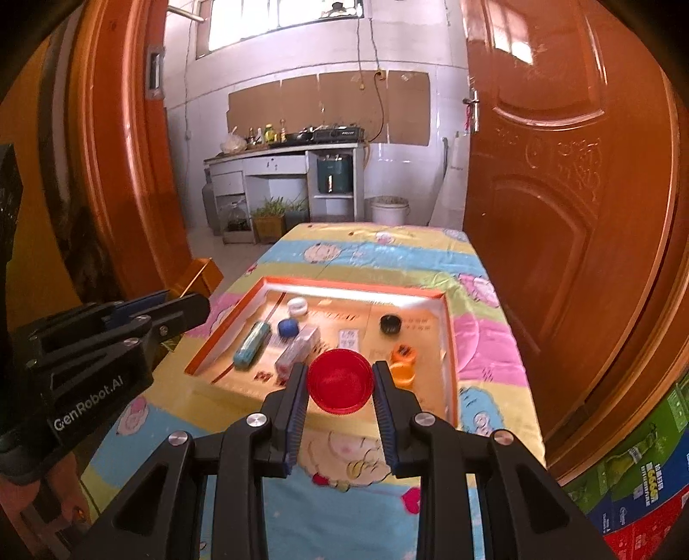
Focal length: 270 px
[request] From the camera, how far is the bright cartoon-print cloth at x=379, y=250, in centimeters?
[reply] I'd say 58.0 centimeters.
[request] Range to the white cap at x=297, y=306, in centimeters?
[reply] Roughly 39.6 centimeters from the viewpoint.
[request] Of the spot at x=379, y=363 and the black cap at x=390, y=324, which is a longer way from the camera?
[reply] It would be the black cap at x=390, y=324.
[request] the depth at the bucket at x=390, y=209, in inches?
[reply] It's 68.7 inches away.
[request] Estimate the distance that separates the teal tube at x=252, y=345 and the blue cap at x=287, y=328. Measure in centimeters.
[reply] Looks like 5.4 centimeters.
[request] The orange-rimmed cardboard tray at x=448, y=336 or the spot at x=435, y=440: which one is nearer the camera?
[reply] That would be the spot at x=435, y=440.
